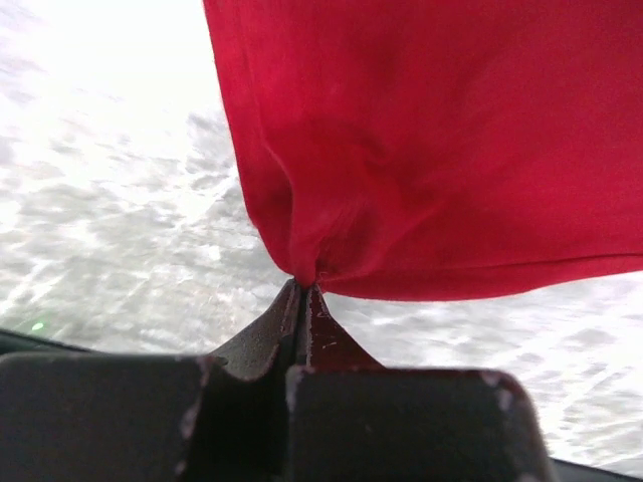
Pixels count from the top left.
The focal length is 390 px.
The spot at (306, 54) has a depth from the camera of 13.2 cm.
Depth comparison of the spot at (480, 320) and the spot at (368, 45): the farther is the spot at (480, 320).
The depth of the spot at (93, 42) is 12.8 cm.
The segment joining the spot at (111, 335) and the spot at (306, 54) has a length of 18.6 cm.
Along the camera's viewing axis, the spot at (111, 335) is 22.2 cm out.
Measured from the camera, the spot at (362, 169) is 15.6 cm away.
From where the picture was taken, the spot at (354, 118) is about 14.6 cm away.
